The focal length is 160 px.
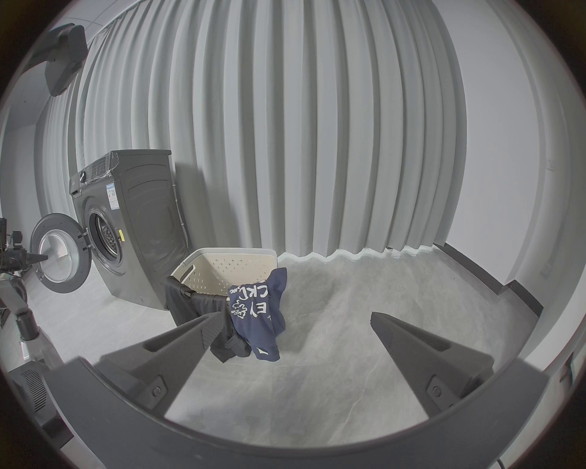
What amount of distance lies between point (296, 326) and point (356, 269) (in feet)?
2.00

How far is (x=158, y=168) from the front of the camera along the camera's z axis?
0.64m

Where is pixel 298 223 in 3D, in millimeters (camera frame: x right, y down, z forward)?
(35, -74, 1098)

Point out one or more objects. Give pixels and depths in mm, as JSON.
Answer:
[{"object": "basket", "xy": [229, 268], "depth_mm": 689}]

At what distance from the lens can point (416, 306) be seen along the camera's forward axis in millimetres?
711

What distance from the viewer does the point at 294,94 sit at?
76.9 centimetres

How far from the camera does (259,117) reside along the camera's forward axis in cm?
82.3

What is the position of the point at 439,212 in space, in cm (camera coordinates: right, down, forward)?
(126.7, -19.0, 107.5)

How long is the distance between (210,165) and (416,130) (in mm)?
1437

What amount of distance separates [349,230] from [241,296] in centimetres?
96.8

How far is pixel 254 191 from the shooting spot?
103.3 cm

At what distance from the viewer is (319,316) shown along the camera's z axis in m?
0.73

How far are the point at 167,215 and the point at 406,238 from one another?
5.554 ft

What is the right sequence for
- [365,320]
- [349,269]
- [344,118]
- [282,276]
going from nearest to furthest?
[282,276] < [365,320] < [344,118] < [349,269]

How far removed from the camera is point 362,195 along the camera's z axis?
1025 millimetres

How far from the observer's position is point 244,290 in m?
0.41

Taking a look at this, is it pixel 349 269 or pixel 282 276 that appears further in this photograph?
pixel 349 269

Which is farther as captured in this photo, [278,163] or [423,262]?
[423,262]
